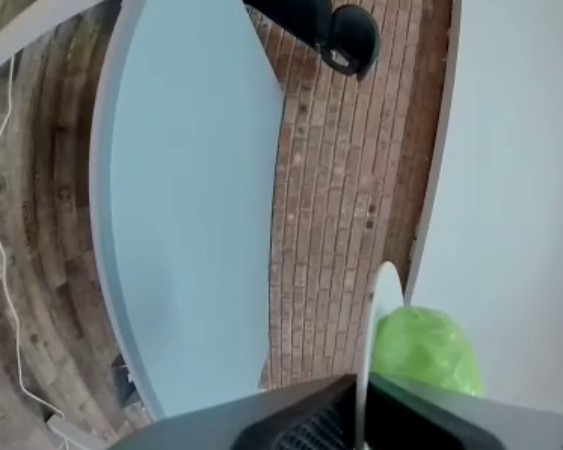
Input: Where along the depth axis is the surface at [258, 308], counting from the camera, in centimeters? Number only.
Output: 89.9
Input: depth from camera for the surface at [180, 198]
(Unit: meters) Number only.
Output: 0.372
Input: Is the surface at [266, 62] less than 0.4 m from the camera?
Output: No
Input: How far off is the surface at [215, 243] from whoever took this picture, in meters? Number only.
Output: 0.513
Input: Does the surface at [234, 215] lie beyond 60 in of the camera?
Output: No
